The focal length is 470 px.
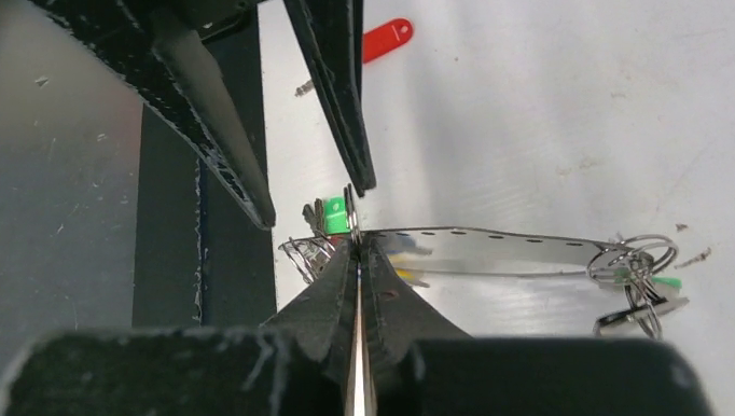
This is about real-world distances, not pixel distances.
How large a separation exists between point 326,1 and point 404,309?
0.252 feet

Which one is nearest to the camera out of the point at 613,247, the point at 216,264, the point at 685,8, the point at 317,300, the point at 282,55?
the point at 317,300

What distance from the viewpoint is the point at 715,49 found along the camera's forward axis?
9.42 inches

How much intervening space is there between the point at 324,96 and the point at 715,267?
0.202 m

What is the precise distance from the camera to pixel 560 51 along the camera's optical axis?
27.2cm

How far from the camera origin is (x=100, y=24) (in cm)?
10.6

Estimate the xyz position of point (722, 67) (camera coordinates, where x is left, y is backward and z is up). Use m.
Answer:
(-0.182, -0.236, 0.072)

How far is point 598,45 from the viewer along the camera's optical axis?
26.4 centimetres

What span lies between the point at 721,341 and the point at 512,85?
166 mm

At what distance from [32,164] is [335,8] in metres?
0.473

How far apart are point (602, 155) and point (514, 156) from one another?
0.150 ft

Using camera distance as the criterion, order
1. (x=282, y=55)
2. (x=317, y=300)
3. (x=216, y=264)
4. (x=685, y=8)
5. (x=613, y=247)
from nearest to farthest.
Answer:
(x=317, y=300) < (x=613, y=247) < (x=685, y=8) < (x=216, y=264) < (x=282, y=55)

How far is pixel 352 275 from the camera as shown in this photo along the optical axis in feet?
0.367

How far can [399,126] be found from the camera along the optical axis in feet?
0.990

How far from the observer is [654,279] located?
22.3 centimetres

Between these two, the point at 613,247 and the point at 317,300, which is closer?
the point at 317,300

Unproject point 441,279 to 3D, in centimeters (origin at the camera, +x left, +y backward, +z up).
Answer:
(-4.2, -26.5, -4.0)

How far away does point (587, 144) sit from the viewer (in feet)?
0.827

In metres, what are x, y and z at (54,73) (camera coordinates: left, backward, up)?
(0.333, -0.484, 0.143)

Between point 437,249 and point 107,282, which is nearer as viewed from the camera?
point 437,249

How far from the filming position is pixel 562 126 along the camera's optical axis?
0.260 meters

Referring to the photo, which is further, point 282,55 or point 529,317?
point 282,55

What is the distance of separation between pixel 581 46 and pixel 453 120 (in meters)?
0.084
